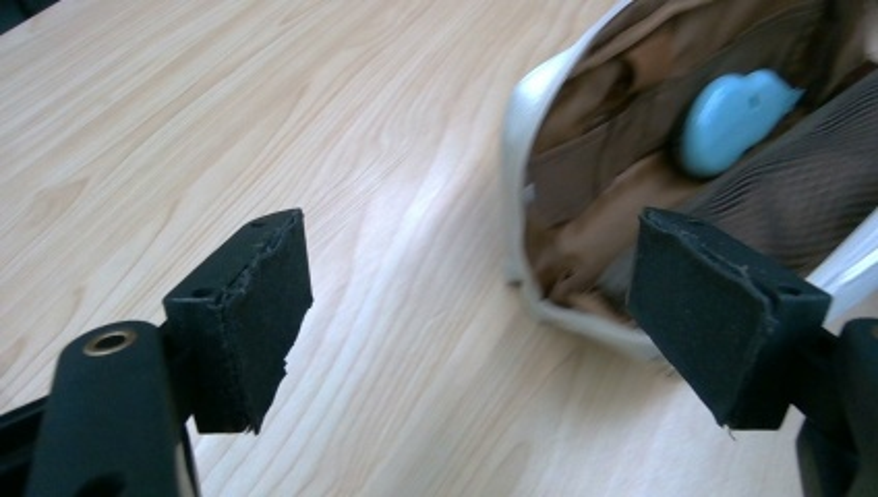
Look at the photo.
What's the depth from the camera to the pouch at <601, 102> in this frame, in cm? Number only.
17.9

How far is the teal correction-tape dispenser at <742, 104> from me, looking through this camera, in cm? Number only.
22.7

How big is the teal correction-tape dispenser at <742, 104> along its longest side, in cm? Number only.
7.1

